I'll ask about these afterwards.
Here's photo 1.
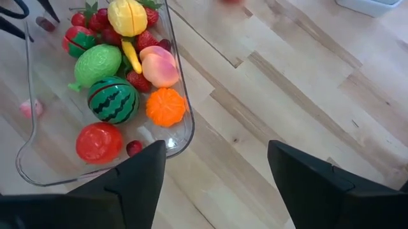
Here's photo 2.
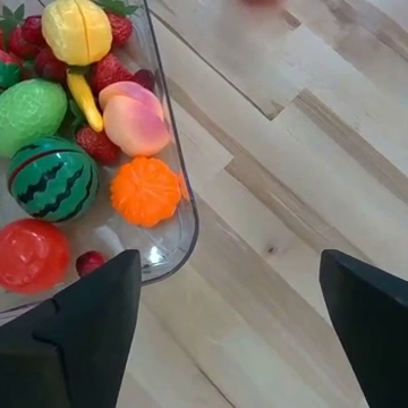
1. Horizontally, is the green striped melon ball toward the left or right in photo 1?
Left
